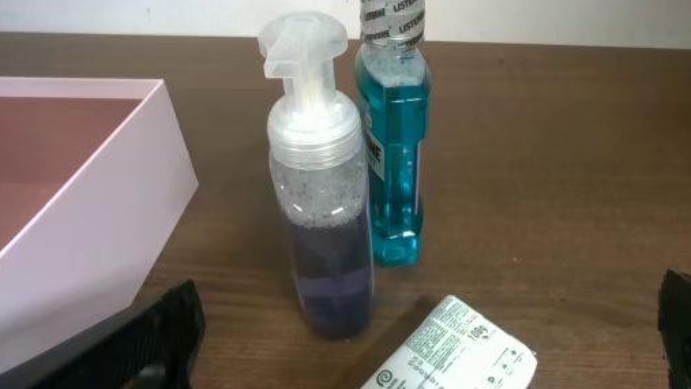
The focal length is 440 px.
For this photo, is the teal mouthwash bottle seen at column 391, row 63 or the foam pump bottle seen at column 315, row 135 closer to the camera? The foam pump bottle is nearer.
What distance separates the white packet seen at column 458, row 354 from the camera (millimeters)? Its depth is about 207 mm.
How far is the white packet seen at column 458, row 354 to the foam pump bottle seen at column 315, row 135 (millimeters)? 122 mm
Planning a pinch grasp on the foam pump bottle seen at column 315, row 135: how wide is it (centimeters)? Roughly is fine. It measures about 4 cm.
